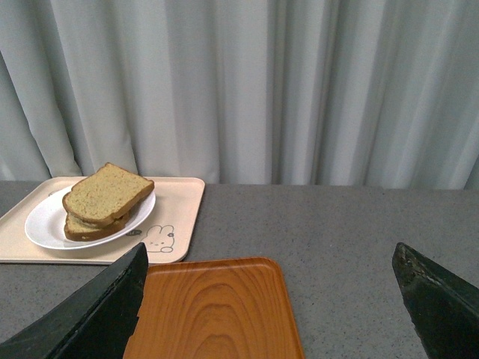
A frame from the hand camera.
[request] How much higher or lower than the tool line is the orange tray seen at 225,308, as seen by the wrist camera (millimeters)?
[reply] 283 millimetres down
[request] Tell me whether the orange tray seen at 225,308 is left or right of the end effector.
[reply] left
[request] How far must you still advance to be level with the orange tray seen at 225,308 (millimeters)?
[reply] 191 millimetres
